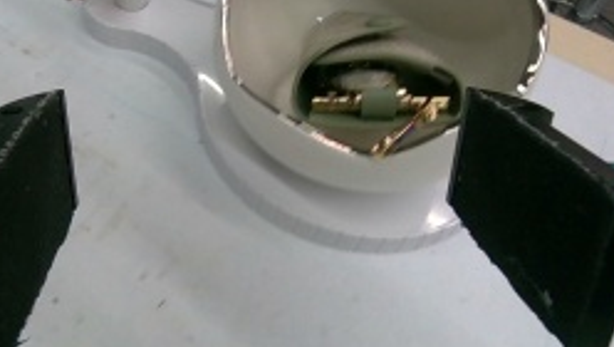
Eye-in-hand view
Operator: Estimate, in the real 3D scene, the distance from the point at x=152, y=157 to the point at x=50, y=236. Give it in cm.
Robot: Approximately 18cm.
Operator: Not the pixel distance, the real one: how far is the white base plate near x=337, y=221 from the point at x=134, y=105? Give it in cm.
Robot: Approximately 12cm.
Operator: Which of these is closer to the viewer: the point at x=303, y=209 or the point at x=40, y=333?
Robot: The point at x=40, y=333.
